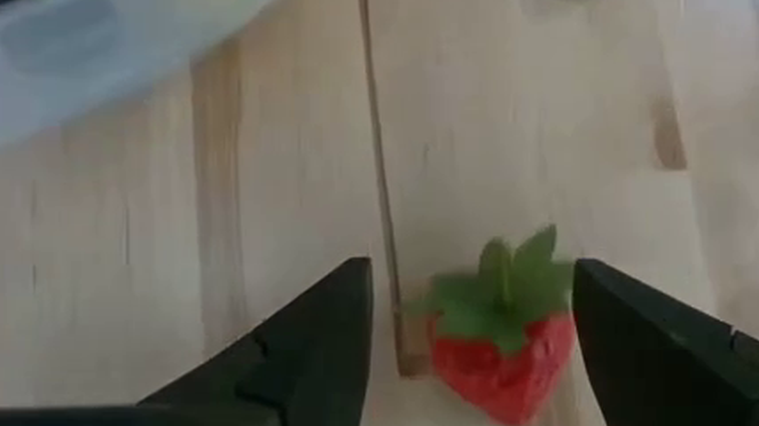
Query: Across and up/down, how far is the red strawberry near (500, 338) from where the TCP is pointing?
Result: Right by 0.5 cm; down by 2.0 cm
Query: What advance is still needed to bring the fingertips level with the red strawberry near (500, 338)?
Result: ~1.2 cm
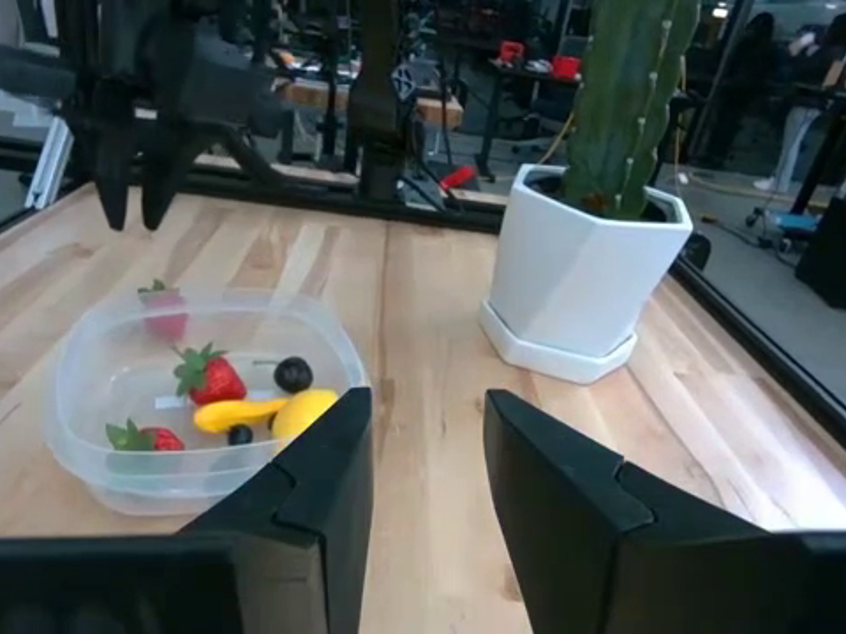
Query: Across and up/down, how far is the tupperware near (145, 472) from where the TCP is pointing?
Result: Left by 12.0 cm; down by 10.1 cm
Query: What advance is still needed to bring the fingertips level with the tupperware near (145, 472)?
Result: ~12.1 cm
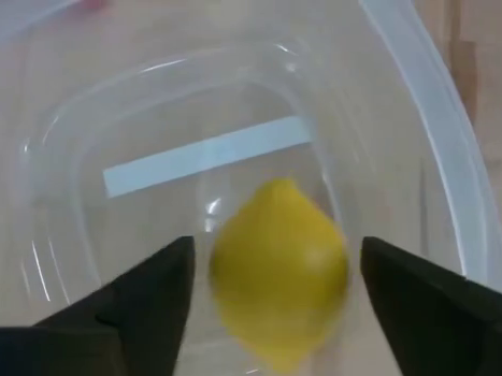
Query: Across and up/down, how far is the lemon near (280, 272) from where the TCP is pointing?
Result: Left by 0.3 cm; down by 0.1 cm
